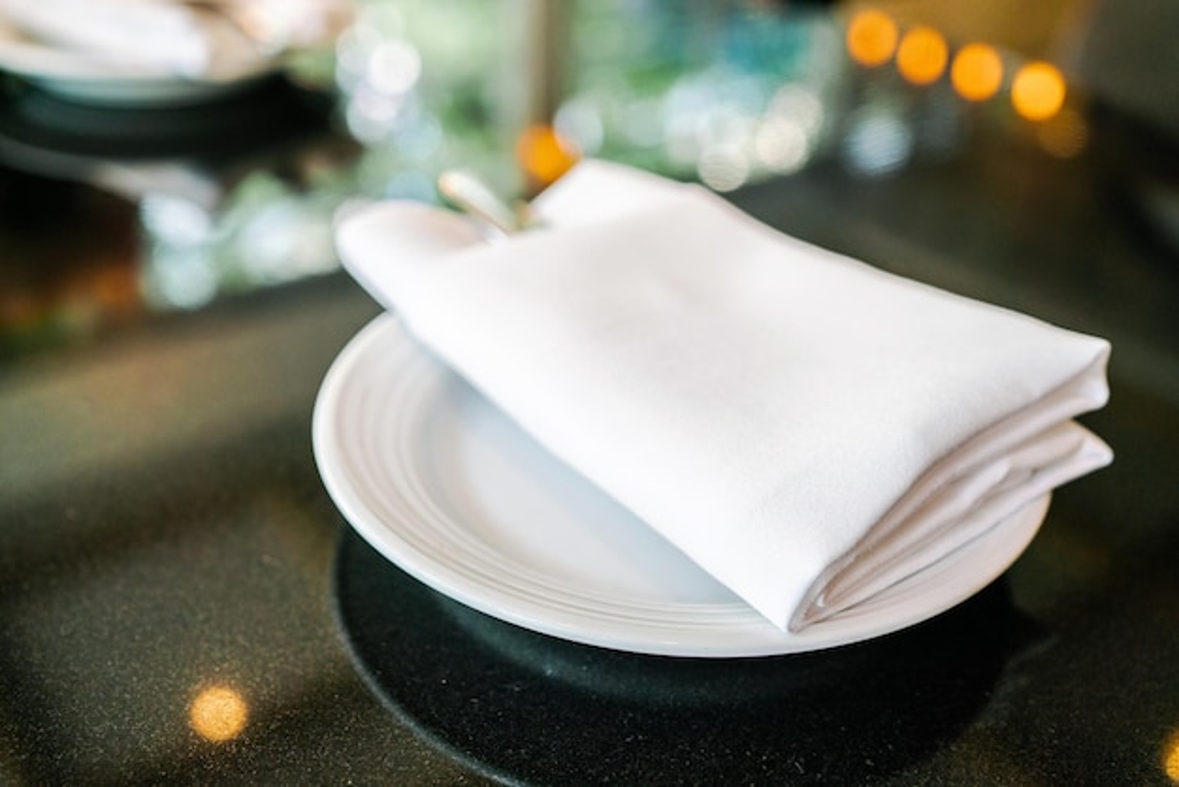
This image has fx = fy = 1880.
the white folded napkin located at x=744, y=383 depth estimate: 474 millimeters.
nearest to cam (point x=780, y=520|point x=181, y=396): Point x=780, y=520.
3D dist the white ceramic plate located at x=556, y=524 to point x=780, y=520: 76 millimeters.
